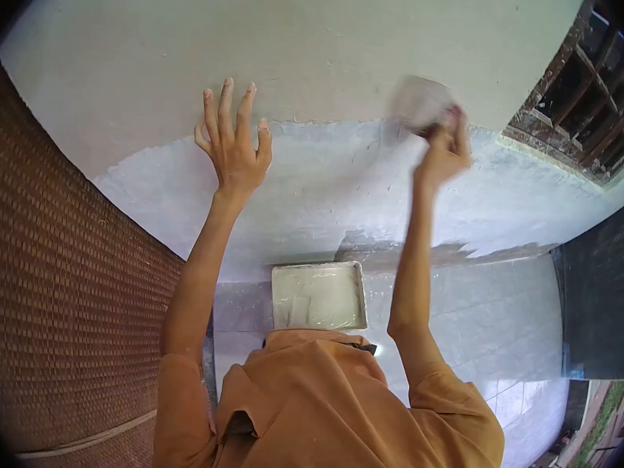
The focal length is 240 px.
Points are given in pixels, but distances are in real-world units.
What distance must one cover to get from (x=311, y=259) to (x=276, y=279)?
0.26 m

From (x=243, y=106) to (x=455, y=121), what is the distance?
28.7 cm

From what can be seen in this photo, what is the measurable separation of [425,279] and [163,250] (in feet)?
3.30

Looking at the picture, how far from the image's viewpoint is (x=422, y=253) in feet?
1.09

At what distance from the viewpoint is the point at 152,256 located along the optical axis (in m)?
0.83

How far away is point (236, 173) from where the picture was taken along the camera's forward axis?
0.31 meters

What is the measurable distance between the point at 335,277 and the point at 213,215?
70.3 centimetres

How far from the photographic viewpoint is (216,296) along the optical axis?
51.62 inches

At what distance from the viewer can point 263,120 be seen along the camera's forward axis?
0.994 ft

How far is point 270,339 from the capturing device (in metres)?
0.50

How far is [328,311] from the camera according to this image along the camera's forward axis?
0.90 meters

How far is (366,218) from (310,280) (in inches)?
14.58

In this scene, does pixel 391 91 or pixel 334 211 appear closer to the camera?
pixel 391 91

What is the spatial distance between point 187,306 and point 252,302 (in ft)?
3.79

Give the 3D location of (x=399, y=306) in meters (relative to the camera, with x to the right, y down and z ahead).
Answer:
(0.144, 0.118, 0.363)

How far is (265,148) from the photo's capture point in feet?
1.01

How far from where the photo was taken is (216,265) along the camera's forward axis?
0.31m

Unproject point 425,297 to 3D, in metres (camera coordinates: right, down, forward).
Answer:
(0.179, 0.099, 0.339)

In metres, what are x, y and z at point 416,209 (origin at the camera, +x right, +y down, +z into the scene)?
(0.154, -0.036, 0.329)
